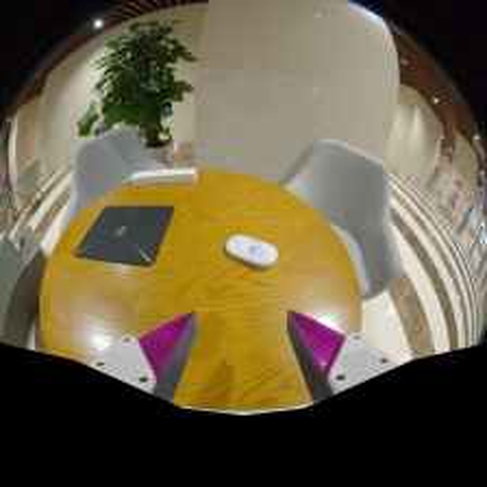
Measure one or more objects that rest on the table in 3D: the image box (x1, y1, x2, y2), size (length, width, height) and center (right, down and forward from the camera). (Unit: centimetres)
- white oval device: [226, 235, 278, 267]; [9.8, 5.1, 2.8]; [1.5, 1.9, 37.6] cm

